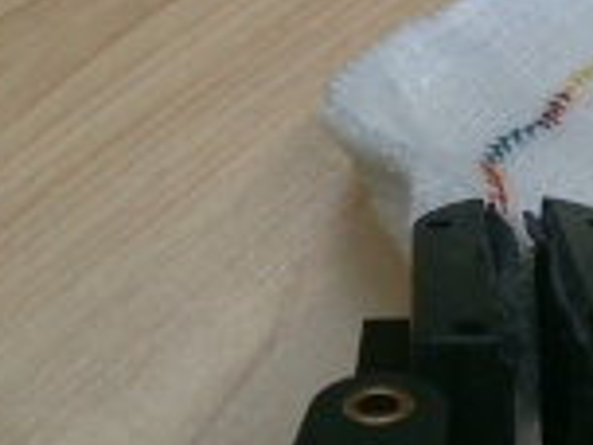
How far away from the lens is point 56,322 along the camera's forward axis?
13.1cm

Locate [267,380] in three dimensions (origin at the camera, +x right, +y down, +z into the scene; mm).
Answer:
(-4, 23, 124)

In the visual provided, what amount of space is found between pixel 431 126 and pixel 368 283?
26 millimetres

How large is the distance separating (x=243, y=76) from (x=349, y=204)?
0.102ft

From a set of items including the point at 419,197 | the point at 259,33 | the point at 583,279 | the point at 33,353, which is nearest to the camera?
the point at 583,279

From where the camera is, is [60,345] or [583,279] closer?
[583,279]

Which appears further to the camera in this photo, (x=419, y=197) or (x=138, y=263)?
(x=138, y=263)

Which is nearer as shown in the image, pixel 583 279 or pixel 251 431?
pixel 583 279

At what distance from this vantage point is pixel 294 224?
136 millimetres

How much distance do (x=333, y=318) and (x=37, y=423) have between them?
1.71 inches

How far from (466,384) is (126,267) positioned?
0.071m

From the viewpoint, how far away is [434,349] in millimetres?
77

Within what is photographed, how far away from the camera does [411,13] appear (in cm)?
15.6

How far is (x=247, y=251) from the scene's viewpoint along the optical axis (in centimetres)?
13.5

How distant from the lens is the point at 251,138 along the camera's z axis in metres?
0.145

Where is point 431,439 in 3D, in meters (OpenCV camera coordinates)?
(0.011, 0.018, 0.067)

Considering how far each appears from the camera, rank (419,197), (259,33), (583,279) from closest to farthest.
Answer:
(583,279) < (419,197) < (259,33)

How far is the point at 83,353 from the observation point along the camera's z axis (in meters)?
0.128

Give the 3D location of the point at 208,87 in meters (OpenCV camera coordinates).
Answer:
(-0.014, -0.022, 0.151)

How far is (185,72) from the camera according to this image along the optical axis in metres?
0.153

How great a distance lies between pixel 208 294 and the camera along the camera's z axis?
13.1cm

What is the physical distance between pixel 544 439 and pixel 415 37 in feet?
0.224
